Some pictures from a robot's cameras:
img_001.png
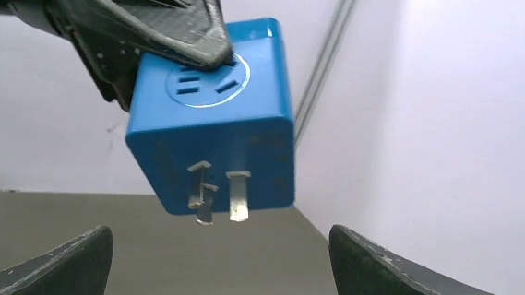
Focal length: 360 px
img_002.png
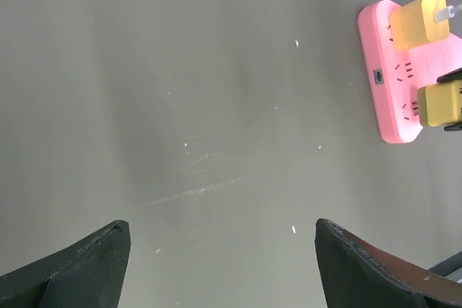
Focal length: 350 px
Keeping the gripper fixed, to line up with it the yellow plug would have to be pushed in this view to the left.
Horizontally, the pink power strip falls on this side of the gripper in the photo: right
